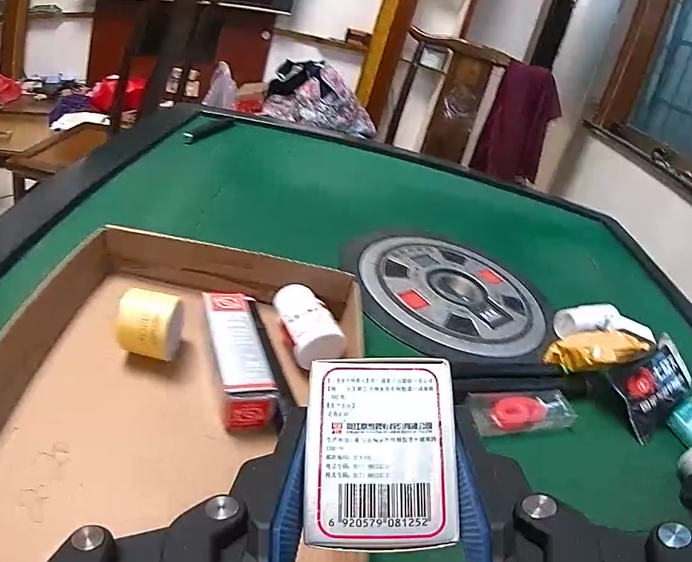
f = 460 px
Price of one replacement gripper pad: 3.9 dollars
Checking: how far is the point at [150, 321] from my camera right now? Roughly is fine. about 10 inches
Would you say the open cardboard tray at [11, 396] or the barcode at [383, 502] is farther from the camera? the open cardboard tray
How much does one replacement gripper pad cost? One replacement gripper pad costs 3.9 dollars.
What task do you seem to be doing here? I seem to be moving small packaged items into or out of a cardboard box on the table.
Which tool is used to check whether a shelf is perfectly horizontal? A spirit level.
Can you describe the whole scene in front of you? A gripper holds a small white box with a red border and a barcode above a green-topped table with a dark rim. An open cardboard box on the left holds a yellow cylinder, a white bottle and a red-and-white carton, while a round grey panel and some small packages sit to the right. Wooden chairs and piled belongings are in the background.
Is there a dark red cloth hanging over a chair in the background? Yes, there is.
